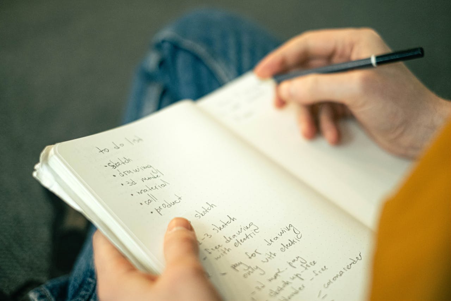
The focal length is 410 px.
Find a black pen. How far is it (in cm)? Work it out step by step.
Pixel: (356, 63)
Edges: (273, 78), (424, 52)
Size in pixels = √((424 − 273)² + (78 − 52)²) = 153 px
Actual size ≈ 12.0 cm
Depth = focal length × actual size ÷ size in pixels = 410 × 12.0 ÷ 153 = 32.2 cm
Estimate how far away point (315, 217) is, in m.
0.28
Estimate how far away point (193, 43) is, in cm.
43.5
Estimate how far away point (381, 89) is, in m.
0.33
